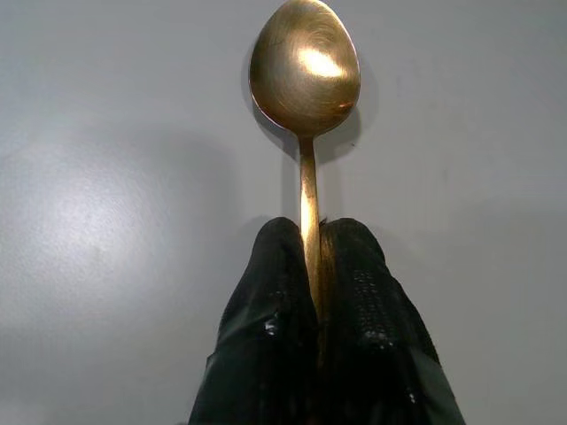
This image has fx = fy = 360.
[request] Tell me the distance between the camera and the point at (x=368, y=181). Measure in centimetres. Reply in plain English.
[reply] Looks like 11.8 centimeters.
[request] Estimate the distance from the camera to the spoon seen at (x=305, y=80). Measure in centimetres. Reply in plain English.
[reply] It's 11.2 centimeters away.
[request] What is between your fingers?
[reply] A spoon's handle
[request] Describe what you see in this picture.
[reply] A gold-coloured spoon lies on a plain grey surface, with its handle between the two black fingers of a gripper.
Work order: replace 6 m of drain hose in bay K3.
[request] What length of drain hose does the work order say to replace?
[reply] The work order says to replace 6 m of drain hose.
[request] Depth-wise, which is further back, the point at (x=323, y=55) or the point at (x=32, y=333)? Reply in plain English.
[reply] Probably the point at (x=323, y=55).
